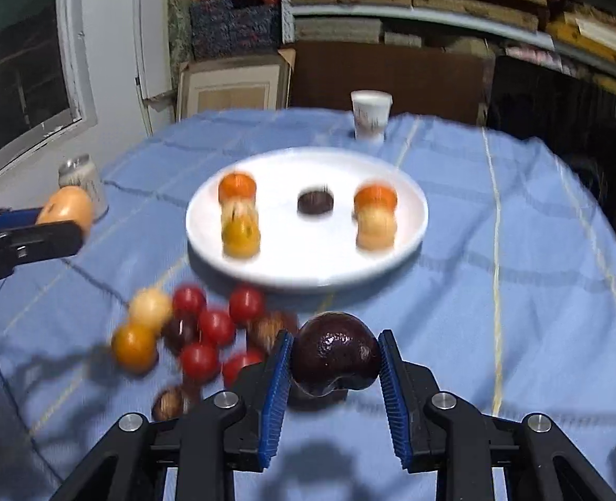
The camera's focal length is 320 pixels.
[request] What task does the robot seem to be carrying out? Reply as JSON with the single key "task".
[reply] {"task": "picking up fruit from the table and placing it on the plate"}
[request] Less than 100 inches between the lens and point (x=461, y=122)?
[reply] yes
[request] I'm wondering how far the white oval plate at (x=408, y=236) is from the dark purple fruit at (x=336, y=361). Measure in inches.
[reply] 8.5 inches
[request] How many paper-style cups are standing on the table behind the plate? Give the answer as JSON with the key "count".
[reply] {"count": 1}
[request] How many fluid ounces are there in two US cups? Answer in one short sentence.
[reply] Two US cups hold 16 fluid ounces.
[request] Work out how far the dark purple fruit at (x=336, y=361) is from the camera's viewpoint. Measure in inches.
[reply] 4.2 inches
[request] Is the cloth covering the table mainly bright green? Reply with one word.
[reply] No
